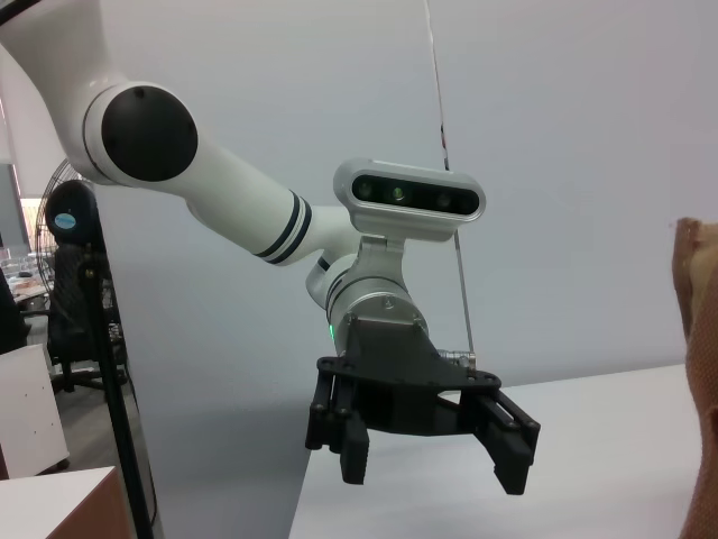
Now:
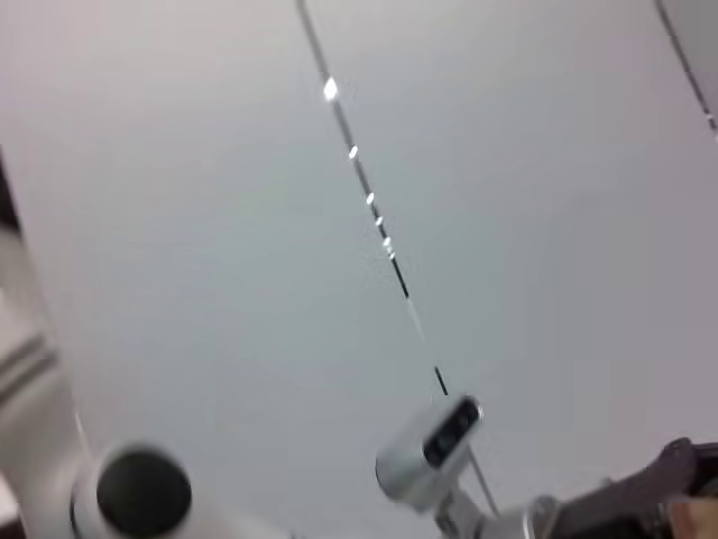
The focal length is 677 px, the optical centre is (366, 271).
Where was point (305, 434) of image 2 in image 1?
[299, 174]
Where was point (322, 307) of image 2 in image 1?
[340, 48]
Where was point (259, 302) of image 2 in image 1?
[276, 28]
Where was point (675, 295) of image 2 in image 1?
[696, 112]
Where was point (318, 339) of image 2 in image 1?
[329, 81]
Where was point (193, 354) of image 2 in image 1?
[199, 68]
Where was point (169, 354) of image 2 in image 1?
[175, 62]
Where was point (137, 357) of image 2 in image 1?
[140, 58]
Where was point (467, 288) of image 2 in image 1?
[493, 60]
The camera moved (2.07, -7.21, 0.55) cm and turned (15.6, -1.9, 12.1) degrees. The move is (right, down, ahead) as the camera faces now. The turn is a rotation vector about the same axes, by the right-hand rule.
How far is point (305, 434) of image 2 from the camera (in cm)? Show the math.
Same point in image 1: (299, 174)
Lens distortion: small
Corrected for the turn = (299, 174) rotated by (-15.6, 1.9, -12.1) degrees = (322, 372)
Parallax in y = 372 - 434 = -62 px
Pixels from centre = 372 - 271 = 101 px
Depth = (focal length · move down - pixels from centre · move ahead) / parallax = (677 · (-7.21) - 101 · 0.55) / (-62) = (-4881.17 - 55.55) / (-62) = -4936.72 / (-62) = 79.6 cm
